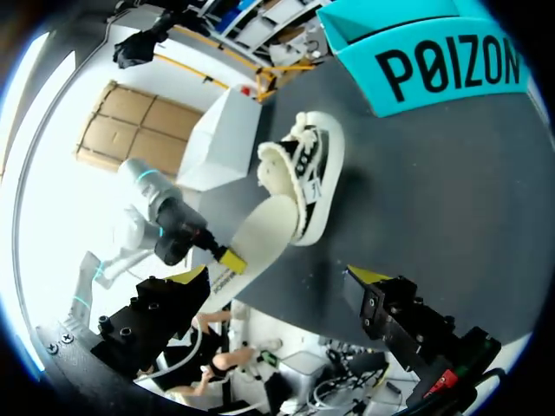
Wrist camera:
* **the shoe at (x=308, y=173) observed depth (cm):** 27.6
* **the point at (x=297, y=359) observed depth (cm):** 77.8
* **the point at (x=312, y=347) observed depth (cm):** 87.2
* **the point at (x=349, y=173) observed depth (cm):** 29.7
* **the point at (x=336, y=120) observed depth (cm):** 34.5
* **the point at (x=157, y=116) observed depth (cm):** 125.3
